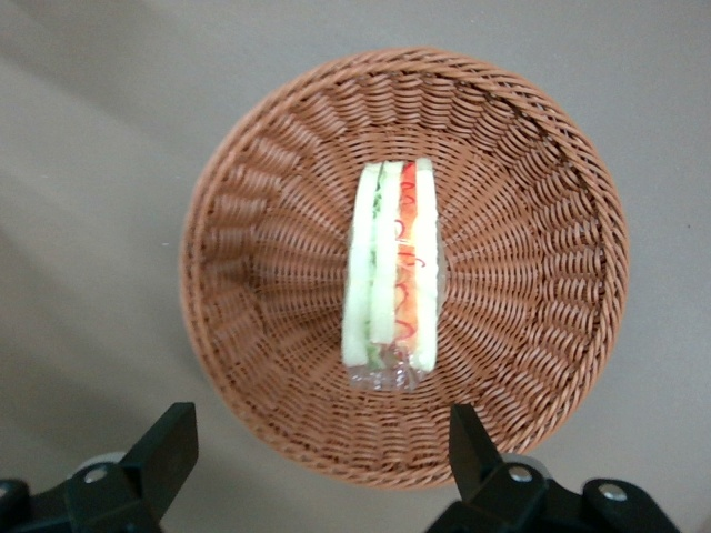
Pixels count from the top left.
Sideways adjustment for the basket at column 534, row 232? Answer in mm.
Right 143 millimetres.

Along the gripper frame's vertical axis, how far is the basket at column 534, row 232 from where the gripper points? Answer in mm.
Up 55 millimetres.

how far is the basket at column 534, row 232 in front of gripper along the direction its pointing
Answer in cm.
16.3 centimetres.

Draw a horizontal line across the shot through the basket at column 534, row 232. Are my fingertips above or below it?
Below.

